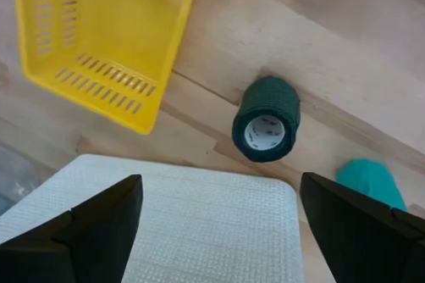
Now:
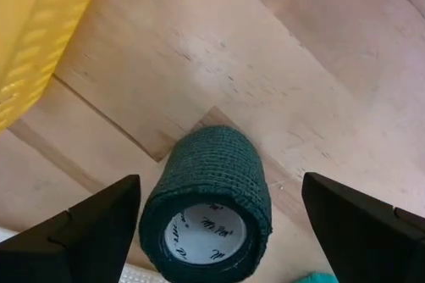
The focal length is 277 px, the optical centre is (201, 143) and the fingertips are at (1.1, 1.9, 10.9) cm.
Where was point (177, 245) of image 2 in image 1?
[252, 142]
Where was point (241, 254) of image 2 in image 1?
[283, 142]
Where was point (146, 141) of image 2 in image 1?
[228, 95]
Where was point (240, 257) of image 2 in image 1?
[283, 143]
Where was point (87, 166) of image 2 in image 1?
[199, 118]
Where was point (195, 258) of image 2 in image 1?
[261, 147]
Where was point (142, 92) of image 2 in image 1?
[220, 68]
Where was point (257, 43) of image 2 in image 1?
[280, 24]
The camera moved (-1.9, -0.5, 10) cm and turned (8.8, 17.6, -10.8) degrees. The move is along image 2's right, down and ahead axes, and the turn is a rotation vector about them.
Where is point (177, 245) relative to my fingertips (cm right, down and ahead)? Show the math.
Match in image 1: (252, 142)
Lens distortion: small
Corrected for the turn = (252, 142) rotated by (-8.8, -17.6, 10.8) degrees = (162, 186)
Disparity in y = 186 - 245 = -59 px
Pixels from centre = 186 - 143 = 43 px
Depth = (focal length · move down - pixels from centre · move ahead) / disparity = (277 · (-0.5) - 43 · 10) / (-59) = (-138.5 - 430) / (-59) = -568.5 / (-59) = 9.6 cm
Right of the camera = (x - centre x) · depth / focal length = (177 - 201) · 9.6 / 277 = -0.8 cm
Down from the camera = (y - centre y) · depth / focal length = (245 - 143) · 9.6 / 277 = 3.5 cm
Offset = (right, down, depth) - fingertips = (-0.8, 3.5, 9.6) - (1.1, 1.9, 10.9) = (-1.9, 1.6, -1.3) cm
Is that point where the fingertips would close? maybe
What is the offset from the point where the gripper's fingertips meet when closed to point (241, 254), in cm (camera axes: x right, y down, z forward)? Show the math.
Match in image 1: (283, 142)
Lens distortion: small
Corrected for the turn = (283, 142) rotated by (-8.8, -17.6, 10.8) degrees = (191, 191)
Disparity in y = 191 - 254 = -63 px
Pixels from centre = 191 - 143 = 48 px
Depth = (focal length · move down - pixels from centre · move ahead) / disparity = (277 · (-0.5) - 48 · 10) / (-63) = (-138.5 - 480) / (-63) = -618.5 / (-63) = 9.8 cm
Right of the camera = (x - centre x) · depth / focal length = (241 - 201) · 9.8 / 277 = 1.4 cm
Down from the camera = (y - centre y) · depth / focal length = (254 - 143) · 9.8 / 277 = 3.9 cm
Offset = (right, down, depth) - fingertips = (1.4, 3.9, 9.8) - (1.1, 1.9, 10.9) = (0.3, 2.0, -1.1) cm
Is that point where the fingertips would close? maybe
